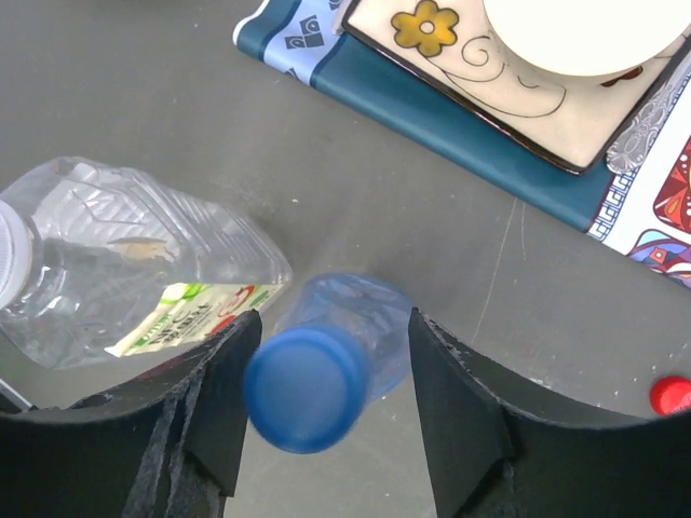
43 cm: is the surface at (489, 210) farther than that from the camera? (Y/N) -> N
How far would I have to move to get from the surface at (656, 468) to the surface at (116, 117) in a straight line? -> 43.7 cm
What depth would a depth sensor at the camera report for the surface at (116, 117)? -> 37.6 cm
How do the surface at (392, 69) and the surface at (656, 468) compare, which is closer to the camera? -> The surface at (656, 468)
